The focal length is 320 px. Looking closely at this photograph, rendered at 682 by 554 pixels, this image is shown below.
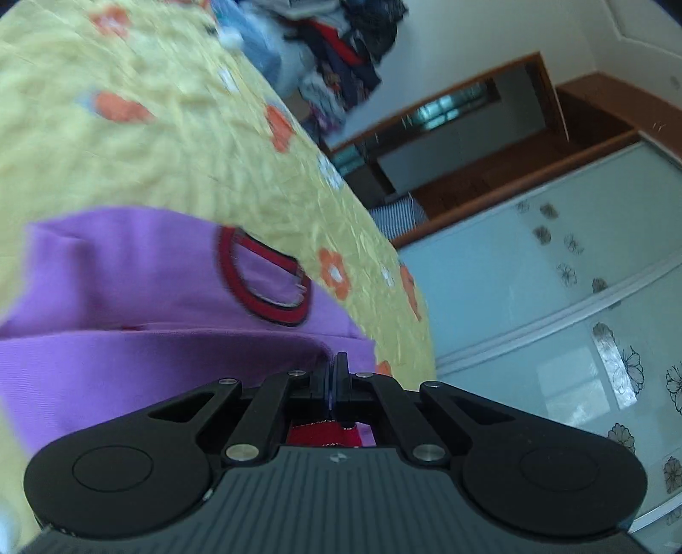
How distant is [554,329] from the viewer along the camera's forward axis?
3.044 feet

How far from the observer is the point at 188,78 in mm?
378

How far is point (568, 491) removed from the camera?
0.039 meters

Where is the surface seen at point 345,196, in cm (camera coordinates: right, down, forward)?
(2.4, -22.4, 78.0)

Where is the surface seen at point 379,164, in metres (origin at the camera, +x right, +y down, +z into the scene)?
(0.588, -1.638, 4.056)

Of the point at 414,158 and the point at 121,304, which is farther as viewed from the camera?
the point at 414,158

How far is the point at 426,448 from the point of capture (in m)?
0.061

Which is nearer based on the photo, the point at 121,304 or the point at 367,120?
the point at 121,304

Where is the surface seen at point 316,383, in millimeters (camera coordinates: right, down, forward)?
(-6, 34, 105)

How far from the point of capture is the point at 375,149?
3.902m

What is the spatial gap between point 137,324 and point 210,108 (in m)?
0.363

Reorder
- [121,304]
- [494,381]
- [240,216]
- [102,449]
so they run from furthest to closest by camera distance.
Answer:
[494,381], [240,216], [121,304], [102,449]

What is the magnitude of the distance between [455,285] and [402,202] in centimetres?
96.6

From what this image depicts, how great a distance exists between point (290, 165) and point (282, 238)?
0.649 feet

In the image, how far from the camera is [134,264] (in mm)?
237

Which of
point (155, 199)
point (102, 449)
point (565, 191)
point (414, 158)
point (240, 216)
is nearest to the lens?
point (102, 449)

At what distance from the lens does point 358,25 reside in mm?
1383

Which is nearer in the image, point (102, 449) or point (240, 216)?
point (102, 449)

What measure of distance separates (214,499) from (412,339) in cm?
78.4

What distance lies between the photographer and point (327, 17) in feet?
4.392

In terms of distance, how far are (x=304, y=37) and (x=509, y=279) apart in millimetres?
1722

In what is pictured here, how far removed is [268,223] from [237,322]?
181 mm

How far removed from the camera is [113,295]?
0.693 ft
